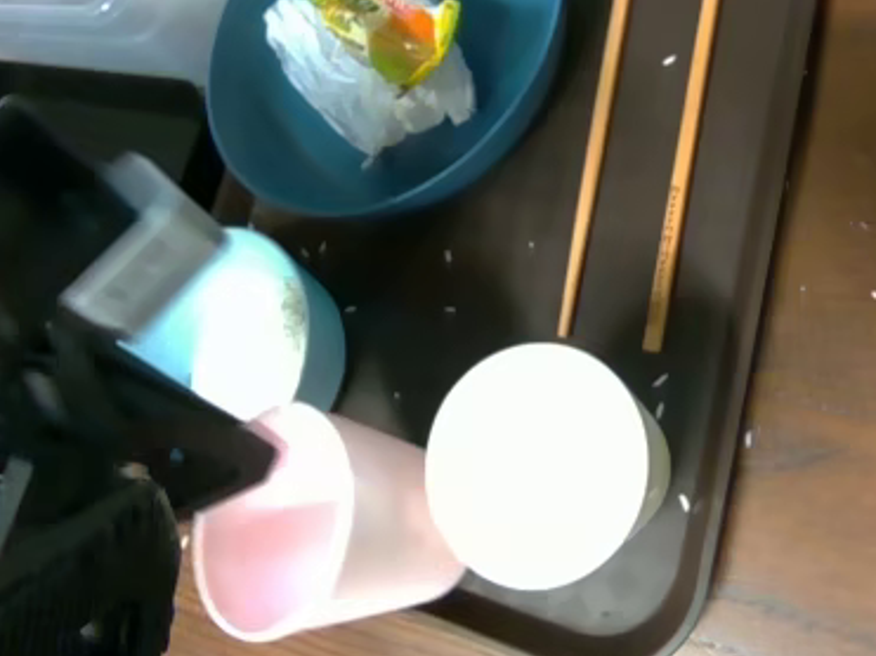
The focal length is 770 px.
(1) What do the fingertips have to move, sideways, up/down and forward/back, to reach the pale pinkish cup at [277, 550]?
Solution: Approximately 9.4 cm left, 13.4 cm down and 13.2 cm forward.
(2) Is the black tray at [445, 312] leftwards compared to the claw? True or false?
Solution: True
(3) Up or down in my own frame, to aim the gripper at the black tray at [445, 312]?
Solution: To aim directly at the black tray at [445, 312], the end effector must shift, in its own frame, down.
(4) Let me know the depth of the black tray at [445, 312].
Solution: 36.6 cm, roughly.
